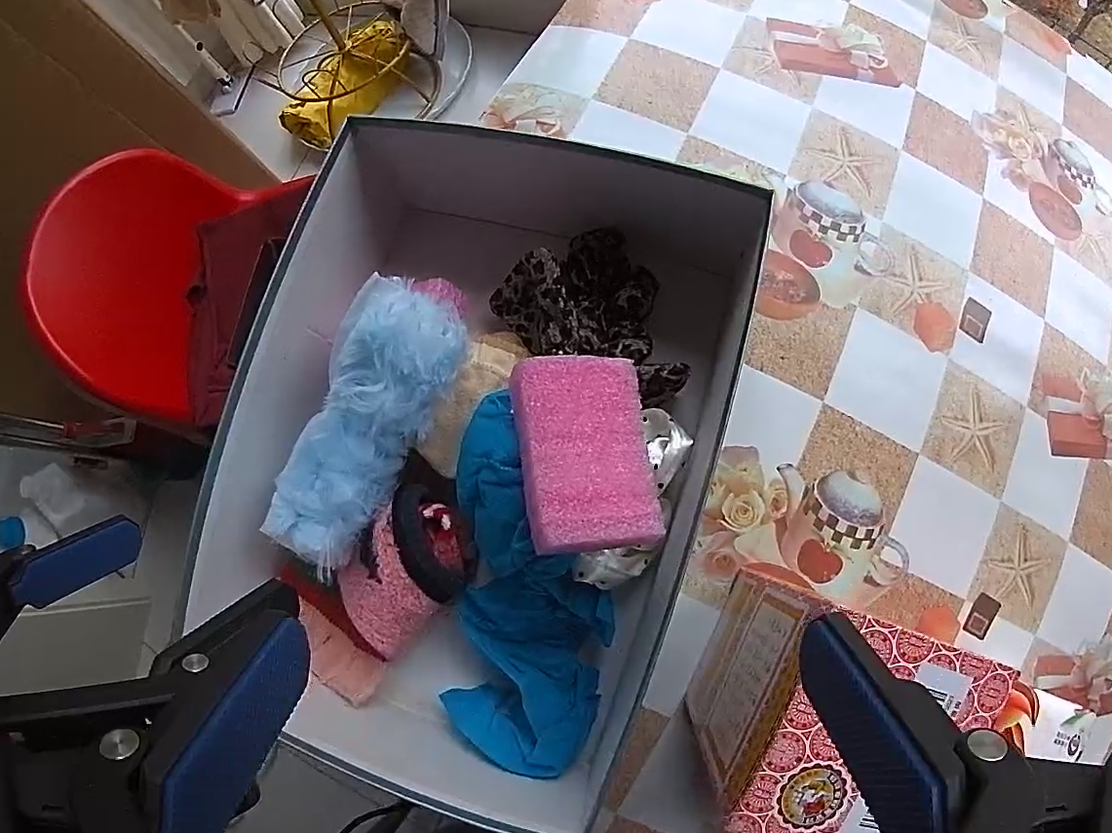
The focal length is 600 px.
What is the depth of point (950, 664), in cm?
14.3
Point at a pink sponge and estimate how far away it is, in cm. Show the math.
Pixel: (587, 470)
Edges: (572, 356), (599, 550)
Size in pixels = √((599 - 572)² + (550 - 356)²) = 196 px
Real size ≈ 6.9 cm
Distance = focal length · real size / size in pixels = 600 · 6.9 / 196 = 21.1 cm
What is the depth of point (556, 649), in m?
0.287
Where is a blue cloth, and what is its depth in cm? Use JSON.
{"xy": [527, 620], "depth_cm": 27.9}
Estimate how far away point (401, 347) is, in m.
0.229
